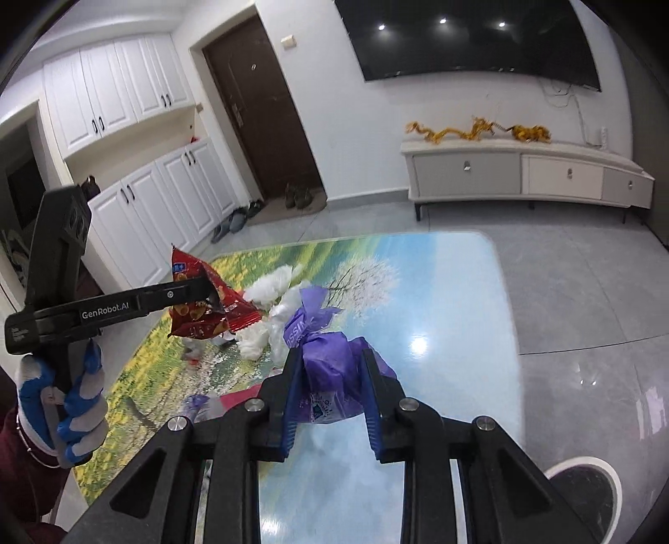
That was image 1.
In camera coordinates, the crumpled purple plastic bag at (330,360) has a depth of 12.4 centimeters.
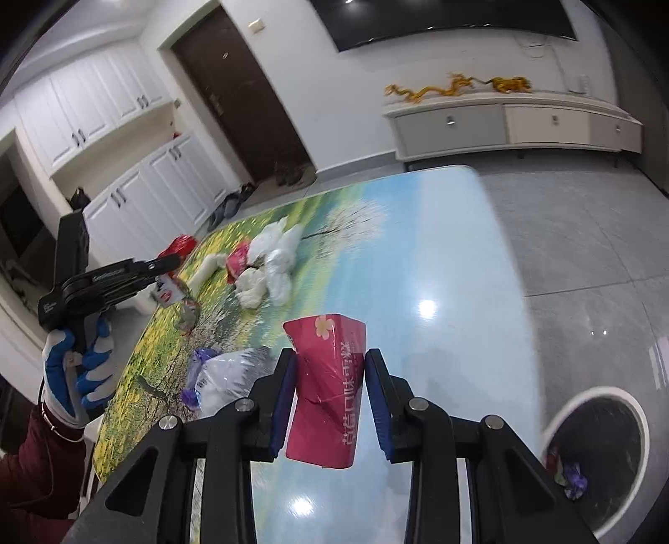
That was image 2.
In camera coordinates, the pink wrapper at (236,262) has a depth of 34.8 centimeters.
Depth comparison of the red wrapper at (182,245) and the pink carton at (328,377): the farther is the red wrapper.
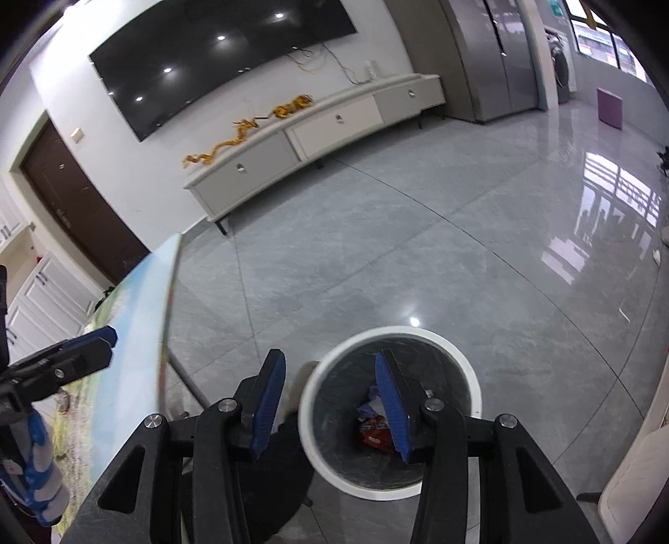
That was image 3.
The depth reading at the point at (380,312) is 72.6 centimeters.
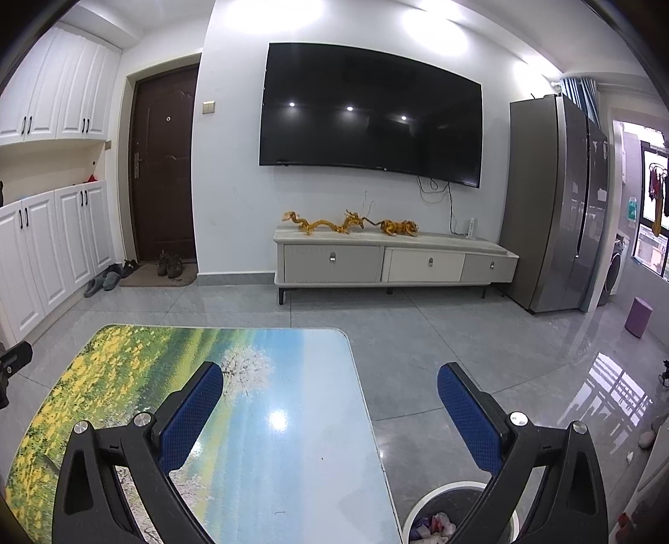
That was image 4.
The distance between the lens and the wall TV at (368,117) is 133.9 centimeters.
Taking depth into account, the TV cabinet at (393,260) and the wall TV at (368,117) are 93.3 centimeters apart.
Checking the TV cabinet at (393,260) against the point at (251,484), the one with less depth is the point at (251,484).
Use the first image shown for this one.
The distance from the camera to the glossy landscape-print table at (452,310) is 25.4 centimeters.
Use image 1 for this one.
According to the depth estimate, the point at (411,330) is 25.4 centimeters from the camera.
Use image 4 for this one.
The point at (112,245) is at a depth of 181.9 centimeters.
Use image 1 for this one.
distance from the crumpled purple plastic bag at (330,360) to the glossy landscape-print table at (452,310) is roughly 18.5 centimeters
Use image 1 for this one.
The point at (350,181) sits 163.1 centimeters from the camera.
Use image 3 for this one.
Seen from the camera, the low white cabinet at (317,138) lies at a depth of 132.4 centimeters.
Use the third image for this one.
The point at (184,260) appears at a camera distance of 153.5 centimeters.
